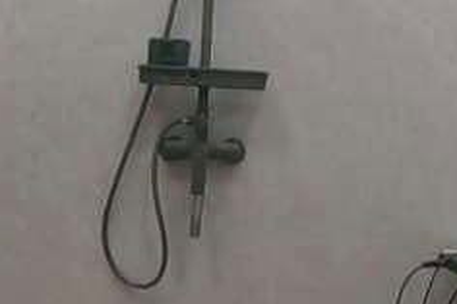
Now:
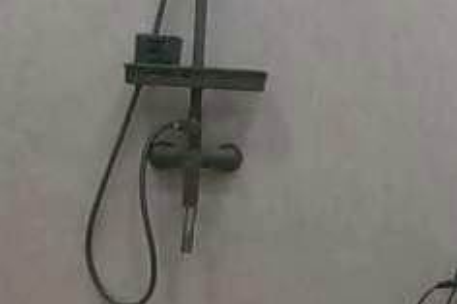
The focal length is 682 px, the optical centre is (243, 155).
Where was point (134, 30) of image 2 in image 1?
[147, 34]
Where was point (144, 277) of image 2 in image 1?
[155, 260]
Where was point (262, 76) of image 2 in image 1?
[263, 76]
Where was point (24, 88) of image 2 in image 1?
[46, 87]
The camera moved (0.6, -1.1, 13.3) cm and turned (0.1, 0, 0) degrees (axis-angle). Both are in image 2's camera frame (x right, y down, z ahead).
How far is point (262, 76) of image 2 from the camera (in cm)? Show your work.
In image 1: (263, 76)
Lens distortion: small
Without the rotation = (263, 76) rotated by (-0.1, 0, 0) degrees = (263, 77)
Parallax in x = 263 - 262 = 1 px, too small to triangulate
Depth ≈ 131.0 cm
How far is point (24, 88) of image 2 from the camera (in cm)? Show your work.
In image 1: (46, 87)
Lens distortion: small
Without the rotation = (46, 87) rotated by (-0.1, 0, 0) degrees = (46, 88)
Parallax in x = 46 - 24 = 22 px
Pixels from centre = 46 - 243 = -197 px
Depth = (focal length * move right - pixels from centre * move ahead) / parallax = (682 * 0.6 - (-197) * 13.3) / 22 = (409.2 - (-2620.1)) / 22 = 3029.3 / 22 = 137.7 cm
